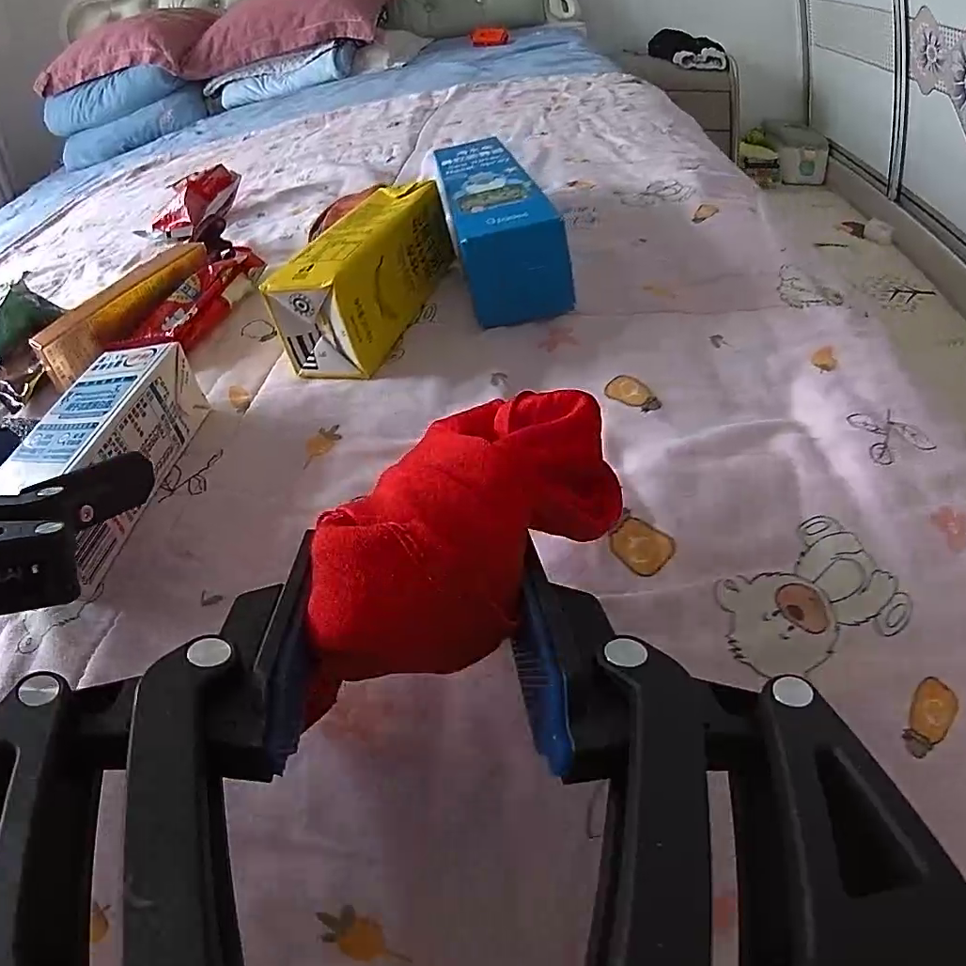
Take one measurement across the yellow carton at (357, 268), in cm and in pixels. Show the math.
Actual span ≈ 5.7 cm
Endpoints: (327, 230), (405, 328)
Span in pixels = √((405 - 327)² + (328 - 230)²) = 125 px
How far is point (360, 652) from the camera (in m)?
0.09
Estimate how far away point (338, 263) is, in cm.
22.4
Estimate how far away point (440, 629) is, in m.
0.10
